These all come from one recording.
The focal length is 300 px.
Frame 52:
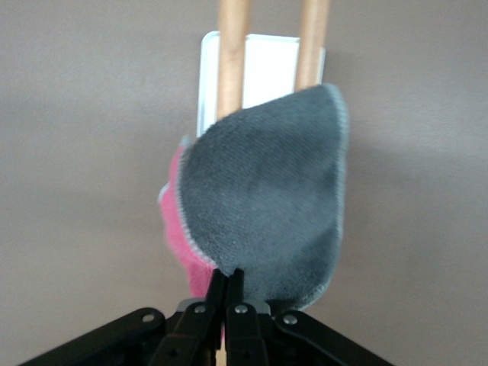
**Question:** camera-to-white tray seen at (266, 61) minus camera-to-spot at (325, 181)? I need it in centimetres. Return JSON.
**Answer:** {"result_cm": 10.6}

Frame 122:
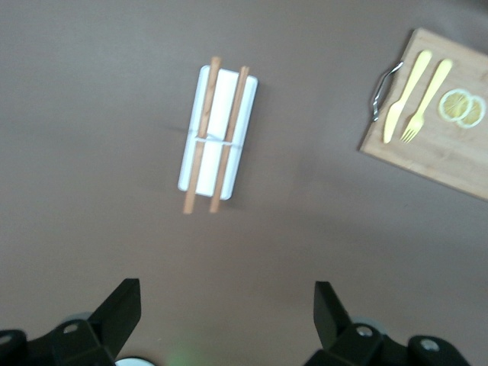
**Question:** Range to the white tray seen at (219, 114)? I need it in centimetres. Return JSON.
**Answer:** {"result_cm": 52.0}

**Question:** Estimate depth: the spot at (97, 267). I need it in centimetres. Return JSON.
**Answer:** {"result_cm": 63.4}

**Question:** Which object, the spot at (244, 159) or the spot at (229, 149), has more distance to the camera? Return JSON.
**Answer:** {"result": "spot at (244, 159)"}

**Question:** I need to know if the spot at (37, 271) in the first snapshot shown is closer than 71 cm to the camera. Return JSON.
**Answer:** {"result": true}

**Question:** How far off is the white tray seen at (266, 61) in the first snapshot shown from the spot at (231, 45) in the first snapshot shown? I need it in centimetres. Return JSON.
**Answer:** {"result_cm": 12.7}

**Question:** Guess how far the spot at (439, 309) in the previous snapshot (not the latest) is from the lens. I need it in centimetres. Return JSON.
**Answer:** {"result_cm": 31.8}

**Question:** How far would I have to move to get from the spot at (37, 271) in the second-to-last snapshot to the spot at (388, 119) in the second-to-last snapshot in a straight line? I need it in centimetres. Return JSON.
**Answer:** {"result_cm": 39.1}

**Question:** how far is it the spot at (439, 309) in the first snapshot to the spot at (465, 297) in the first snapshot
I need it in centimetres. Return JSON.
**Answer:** {"result_cm": 3.0}

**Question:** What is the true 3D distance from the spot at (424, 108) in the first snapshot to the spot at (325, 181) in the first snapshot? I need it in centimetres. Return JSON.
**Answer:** {"result_cm": 18.8}

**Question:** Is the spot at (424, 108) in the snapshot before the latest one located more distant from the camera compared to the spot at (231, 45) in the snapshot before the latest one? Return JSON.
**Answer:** {"result": true}

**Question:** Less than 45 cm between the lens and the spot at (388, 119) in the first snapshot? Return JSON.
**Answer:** {"result": true}

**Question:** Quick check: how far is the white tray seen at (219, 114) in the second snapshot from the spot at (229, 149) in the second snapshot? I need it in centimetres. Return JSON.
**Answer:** {"result_cm": 7.7}

